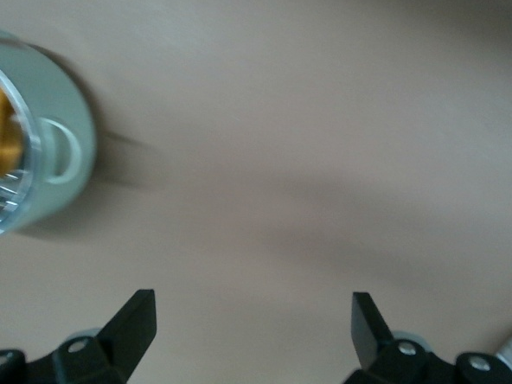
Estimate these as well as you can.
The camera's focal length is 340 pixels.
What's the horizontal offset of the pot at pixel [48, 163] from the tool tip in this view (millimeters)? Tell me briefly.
Should be 239mm to the left.
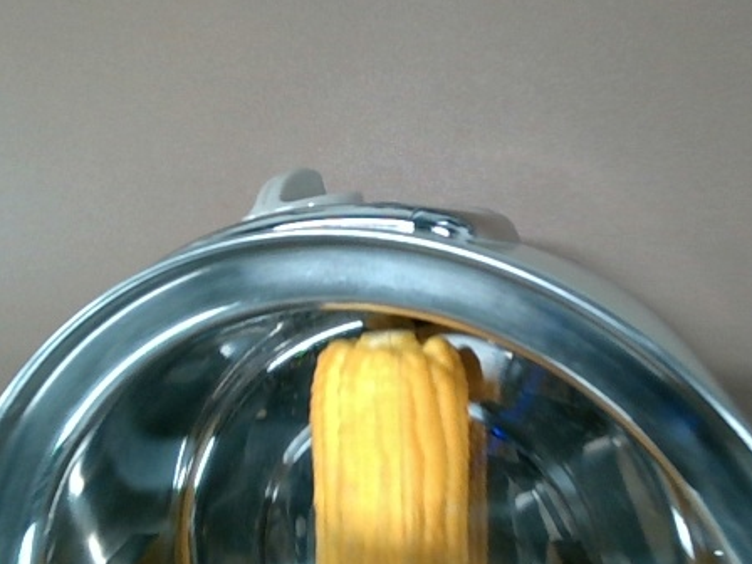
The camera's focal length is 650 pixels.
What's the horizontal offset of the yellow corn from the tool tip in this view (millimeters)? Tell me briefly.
Should be 8mm to the right.
